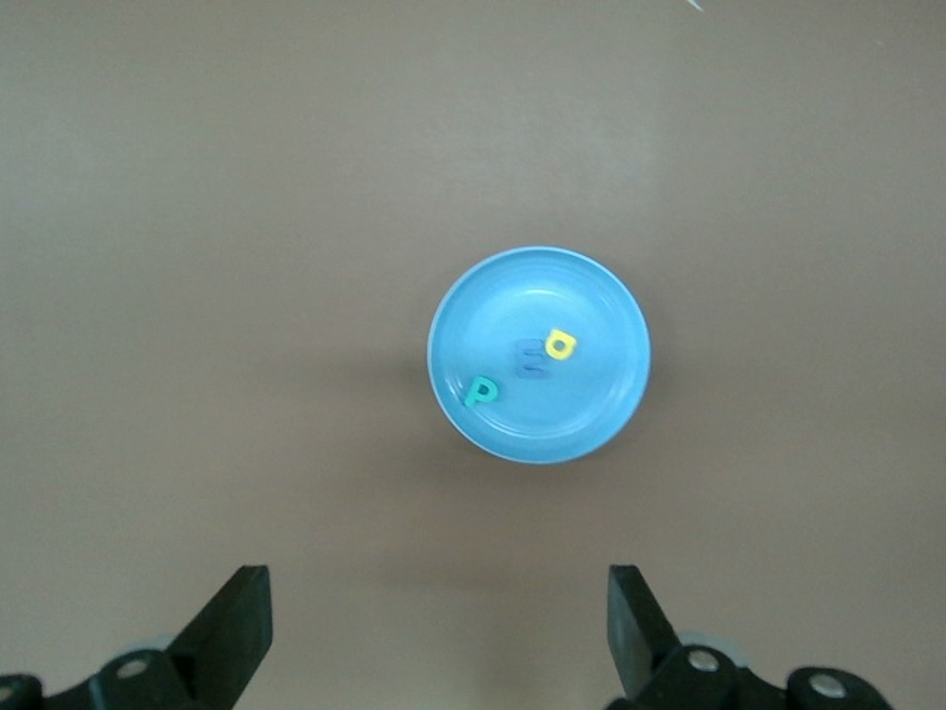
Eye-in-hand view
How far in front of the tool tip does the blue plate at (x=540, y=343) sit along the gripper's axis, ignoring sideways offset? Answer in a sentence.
The approach depth from the fingertips to the blue plate is about 364 millimeters.
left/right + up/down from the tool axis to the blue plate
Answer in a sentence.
Pointing the fingers straight at the blue plate calls for a shift of 67 millimeters to the right and 46 millimeters up.
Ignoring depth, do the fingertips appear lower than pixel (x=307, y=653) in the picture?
No.
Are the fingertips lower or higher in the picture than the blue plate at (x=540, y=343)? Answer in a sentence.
The fingertips are lower in the picture.
